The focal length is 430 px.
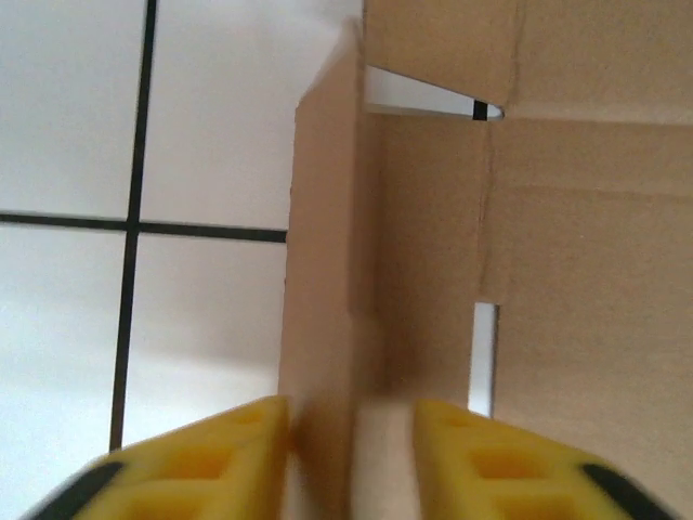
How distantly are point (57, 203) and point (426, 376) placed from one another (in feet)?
0.401

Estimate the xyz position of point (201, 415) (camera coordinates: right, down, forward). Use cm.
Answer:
(-4.2, 4.5, 12.6)

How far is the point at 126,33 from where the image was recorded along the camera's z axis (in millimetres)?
130

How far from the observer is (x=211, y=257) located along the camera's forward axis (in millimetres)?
126

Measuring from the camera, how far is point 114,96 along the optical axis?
130 mm

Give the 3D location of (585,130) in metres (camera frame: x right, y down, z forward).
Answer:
(0.067, -0.036, 0.117)

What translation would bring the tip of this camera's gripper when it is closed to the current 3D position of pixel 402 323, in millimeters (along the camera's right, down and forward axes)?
(14, -18, 22)

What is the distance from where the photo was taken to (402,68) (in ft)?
0.401

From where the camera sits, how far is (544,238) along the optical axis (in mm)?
118

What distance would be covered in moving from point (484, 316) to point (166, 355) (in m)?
0.093

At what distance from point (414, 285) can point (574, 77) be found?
0.240ft

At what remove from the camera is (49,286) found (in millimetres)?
131

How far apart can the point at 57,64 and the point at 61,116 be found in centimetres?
1.6

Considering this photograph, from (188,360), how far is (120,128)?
0.073 m

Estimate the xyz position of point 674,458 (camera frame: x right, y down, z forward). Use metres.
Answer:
(0.088, 0.052, 0.114)

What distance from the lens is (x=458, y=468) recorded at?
63mm

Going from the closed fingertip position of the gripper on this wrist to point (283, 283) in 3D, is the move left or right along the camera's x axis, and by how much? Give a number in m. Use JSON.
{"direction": "left", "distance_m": 0.019}

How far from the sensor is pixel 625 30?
11.7 cm

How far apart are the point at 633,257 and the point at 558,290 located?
22 millimetres

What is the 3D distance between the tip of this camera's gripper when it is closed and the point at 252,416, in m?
0.023

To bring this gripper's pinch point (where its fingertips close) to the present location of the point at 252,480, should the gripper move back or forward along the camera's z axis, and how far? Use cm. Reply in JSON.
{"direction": "back", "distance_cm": 3.3}

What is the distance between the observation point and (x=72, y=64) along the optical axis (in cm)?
13.2
